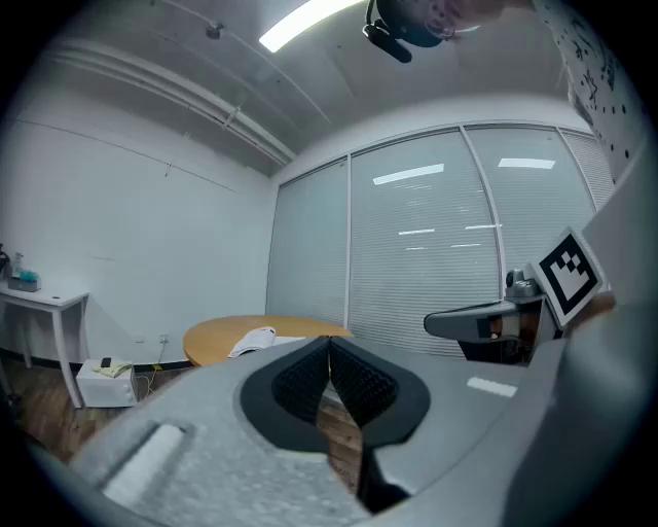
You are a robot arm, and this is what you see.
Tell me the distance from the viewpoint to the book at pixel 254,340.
23.8 inches.
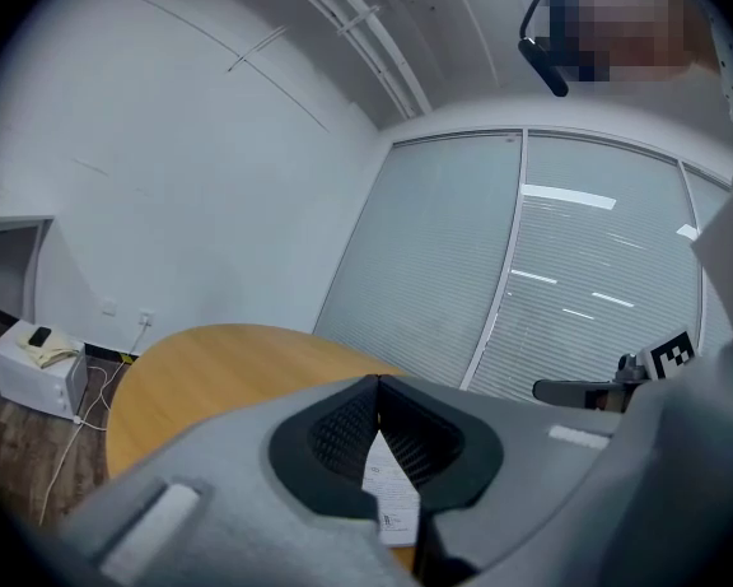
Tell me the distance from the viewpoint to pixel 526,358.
25.7 inches.
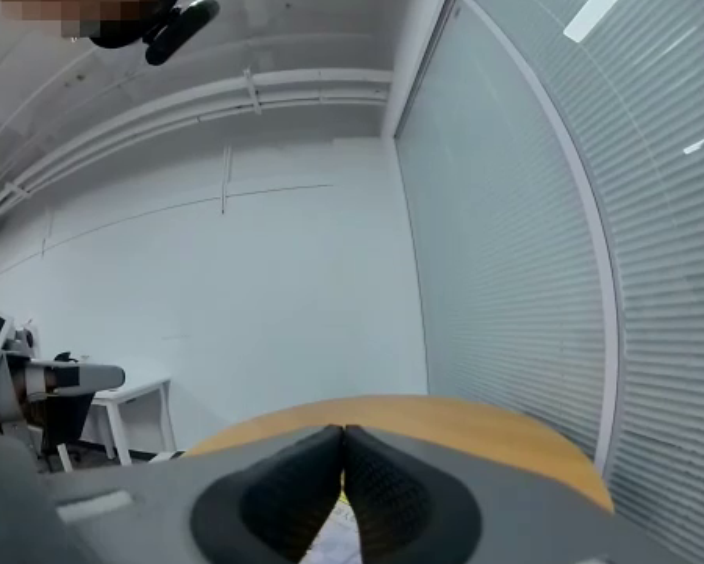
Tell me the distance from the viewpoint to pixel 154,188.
69.6 inches.
